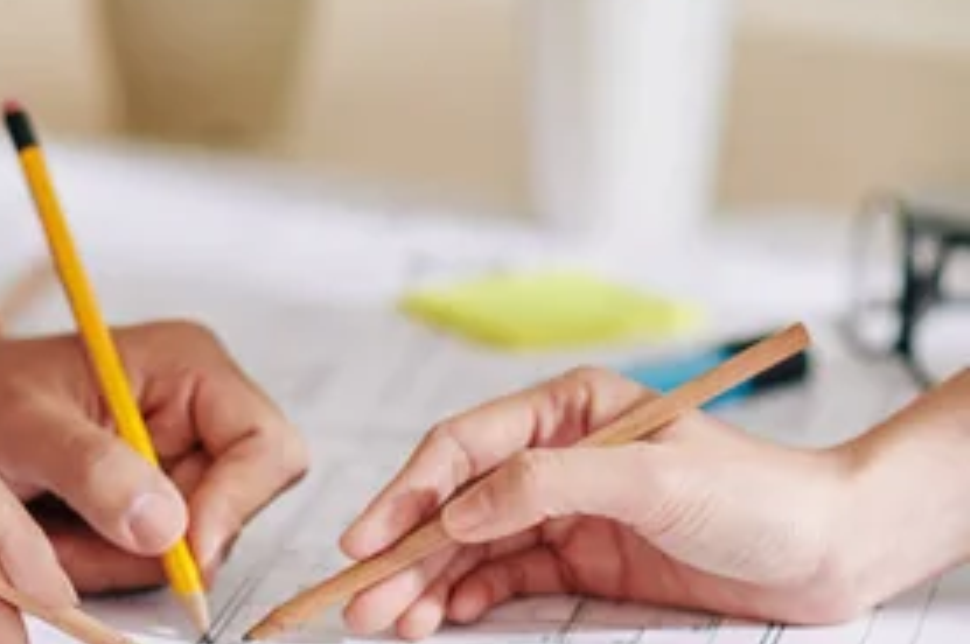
Please report the distance between the lens and the yellow sticky note located at (551,309). A rough figure will do. Answer: ~138 cm
At what distance from the camera does the wooden pencil located at (604,435) appear? A rough figure will do. Answer: ~109 cm
How far off is the yellow pencil located at (96,341) from whoever took this picture? A rough figure will do. Answer: ~116 cm
Which is closer: the disposable coffee cup, the surface at (285,561)? Answer: the surface at (285,561)
distance from camera to the surface at (555,110)? A rough figure will do. Answer: ~150 cm
How far is the surface at (964,554) from me, looking through this camera? A rough figure will do. Answer: ~111 cm
